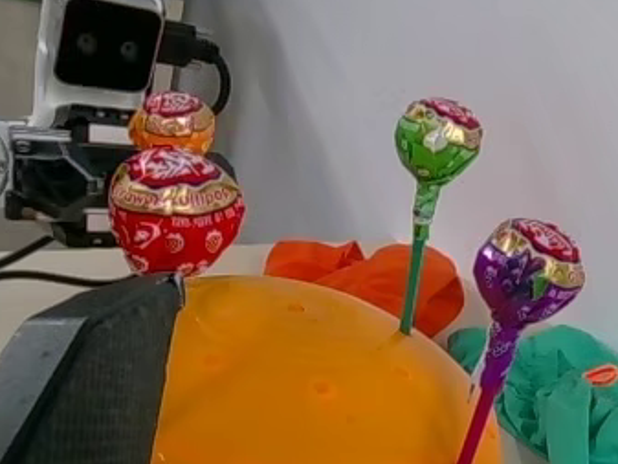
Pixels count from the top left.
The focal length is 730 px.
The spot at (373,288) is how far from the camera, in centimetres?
64.5 centimetres.

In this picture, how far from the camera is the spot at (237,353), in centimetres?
Roughly 19.8 centimetres.

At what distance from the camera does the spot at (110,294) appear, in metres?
0.091 metres.

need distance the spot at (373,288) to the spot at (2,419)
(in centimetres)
It's about 58.8 centimetres.

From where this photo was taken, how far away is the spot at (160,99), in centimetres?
It's about 24.7 centimetres away.

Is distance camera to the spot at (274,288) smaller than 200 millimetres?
No

